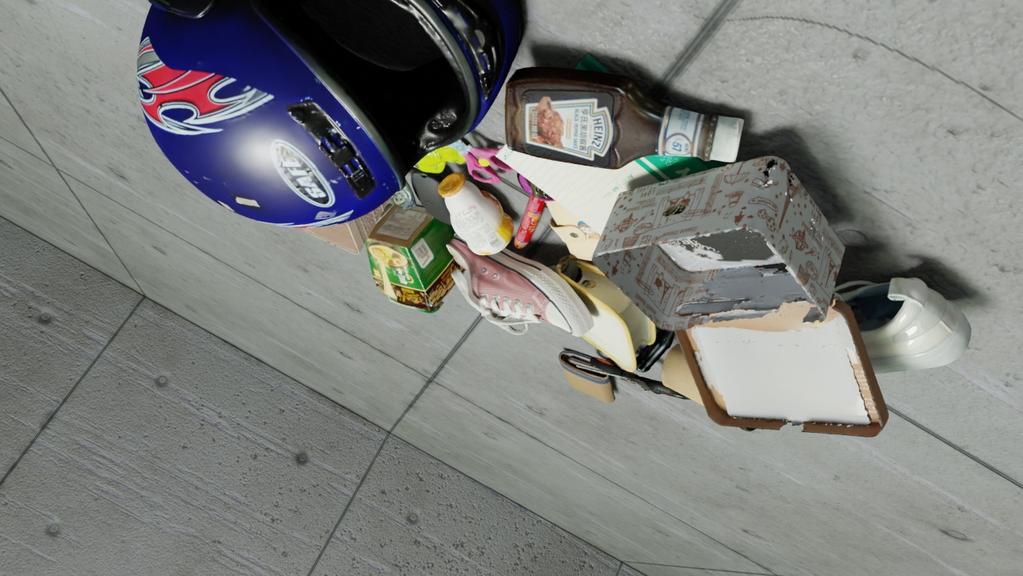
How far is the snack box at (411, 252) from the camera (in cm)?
100.8
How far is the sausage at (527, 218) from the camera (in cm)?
87.3
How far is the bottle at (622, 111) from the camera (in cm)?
61.5
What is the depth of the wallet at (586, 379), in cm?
121.6
